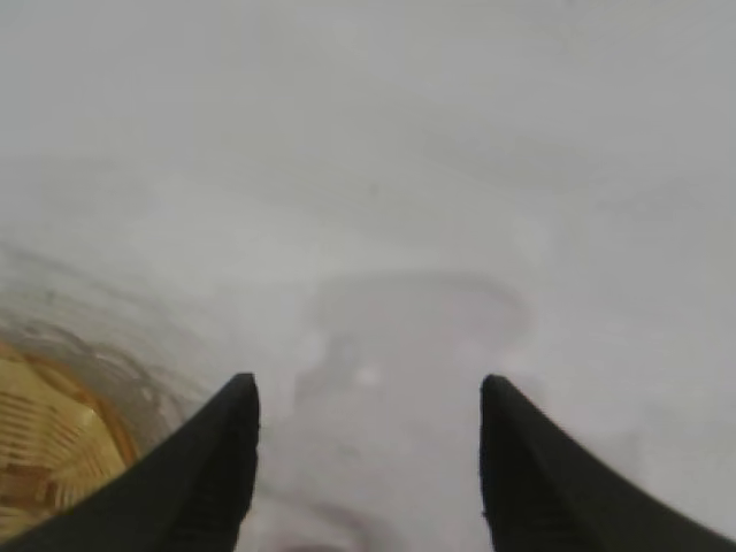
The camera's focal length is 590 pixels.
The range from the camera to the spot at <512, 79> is 0.27 m.
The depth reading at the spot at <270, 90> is 0.28 m.
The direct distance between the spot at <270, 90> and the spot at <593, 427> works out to 0.21 m.
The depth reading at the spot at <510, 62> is 0.27 m.
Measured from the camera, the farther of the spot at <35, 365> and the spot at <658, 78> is the spot at <658, 78>.
